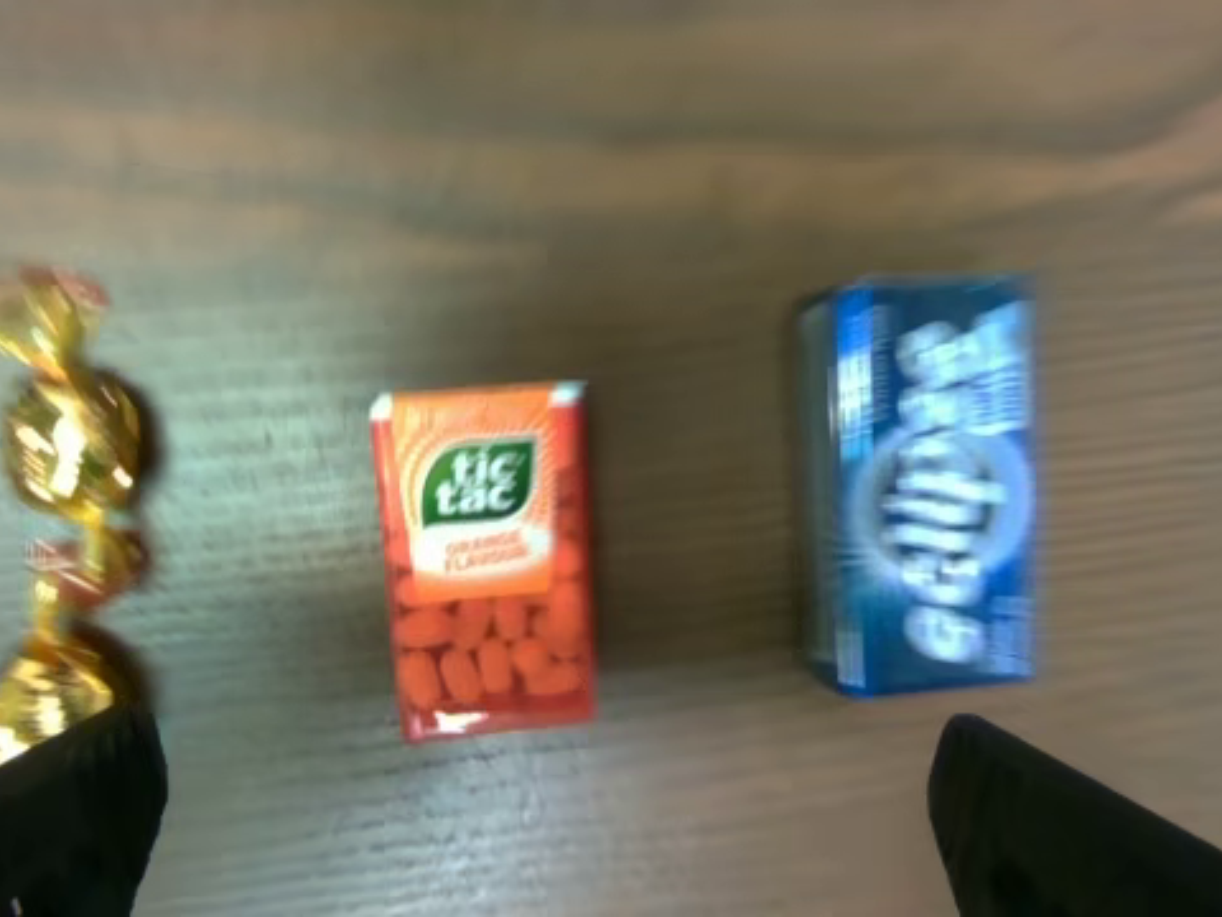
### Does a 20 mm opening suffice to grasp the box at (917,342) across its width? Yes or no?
no

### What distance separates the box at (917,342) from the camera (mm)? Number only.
154

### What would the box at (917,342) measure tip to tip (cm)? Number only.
7.7

